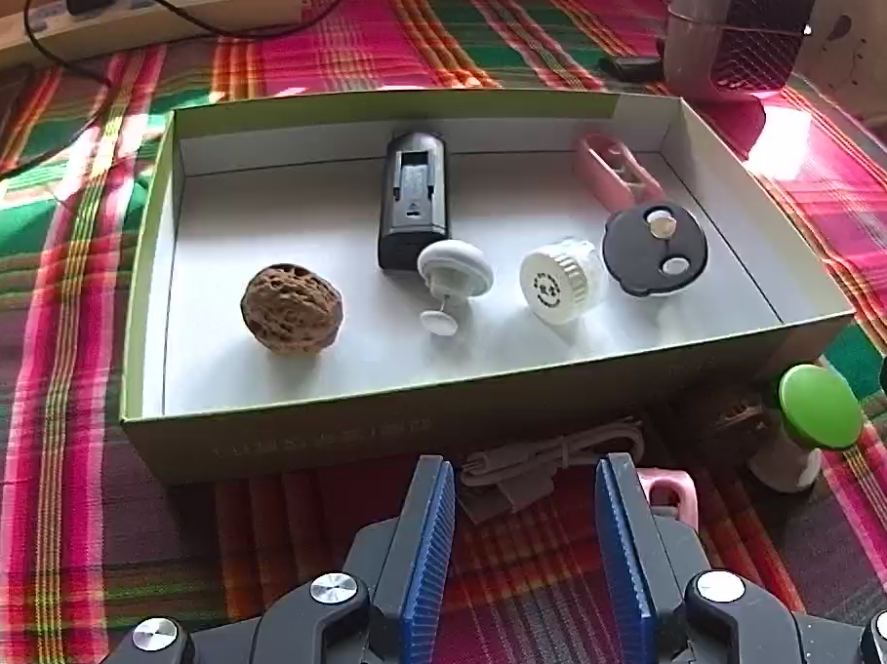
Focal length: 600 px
**Question:** With the gripper camera view in mind, would the white round cap located at (562, 275) be narrower than 60 millimeters? Answer yes or no.
**Answer:** Yes

**Question:** To end up at the walnut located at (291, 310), should the white round cap located at (562, 275) be nudged left or right?
**Answer:** Left

